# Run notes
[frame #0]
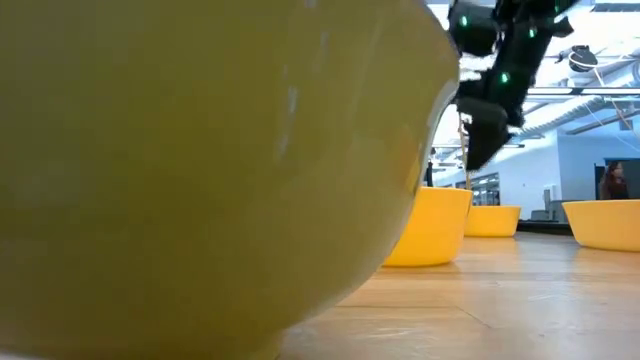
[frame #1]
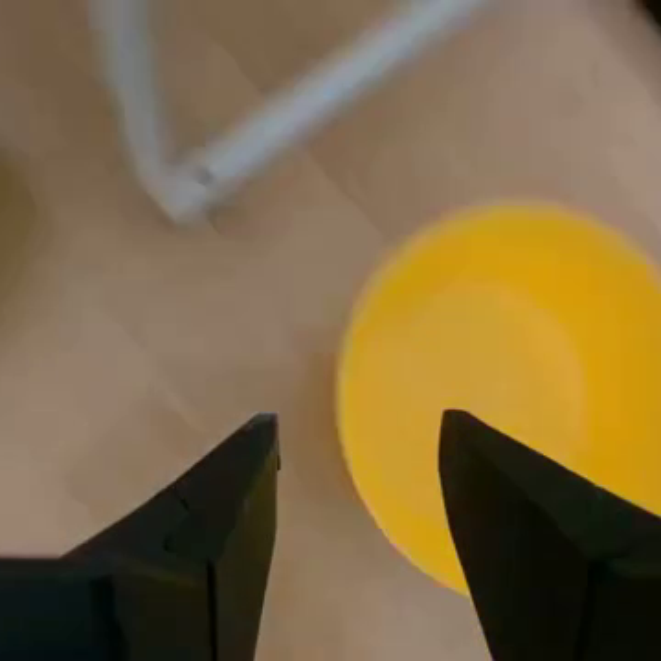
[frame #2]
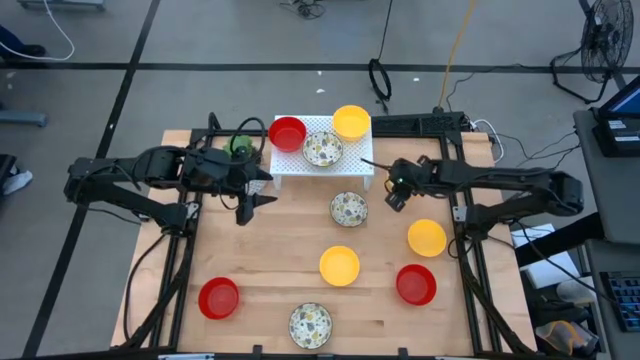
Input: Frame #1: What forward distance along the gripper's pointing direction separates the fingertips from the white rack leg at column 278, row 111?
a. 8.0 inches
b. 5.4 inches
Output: b
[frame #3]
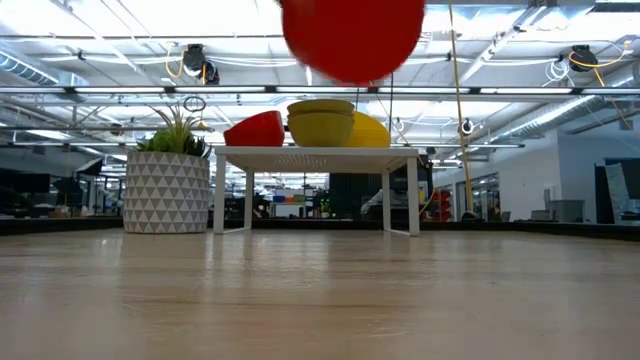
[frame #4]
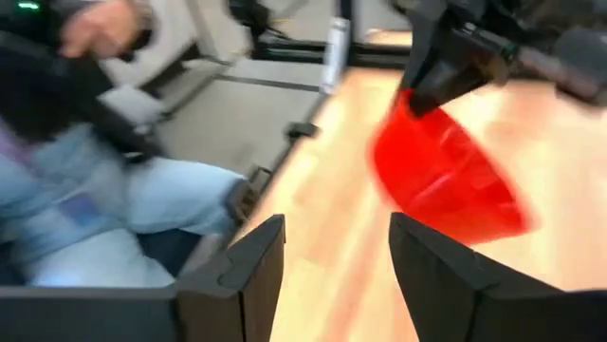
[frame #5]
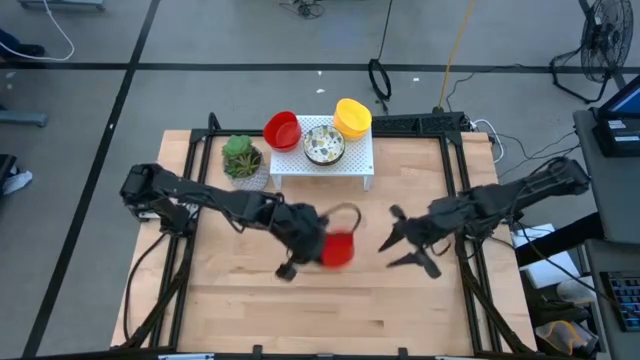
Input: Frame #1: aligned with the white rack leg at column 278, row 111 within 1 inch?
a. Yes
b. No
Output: b
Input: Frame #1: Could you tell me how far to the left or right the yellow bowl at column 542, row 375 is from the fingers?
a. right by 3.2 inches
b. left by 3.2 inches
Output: a
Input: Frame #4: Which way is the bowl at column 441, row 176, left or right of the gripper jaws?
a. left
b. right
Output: b
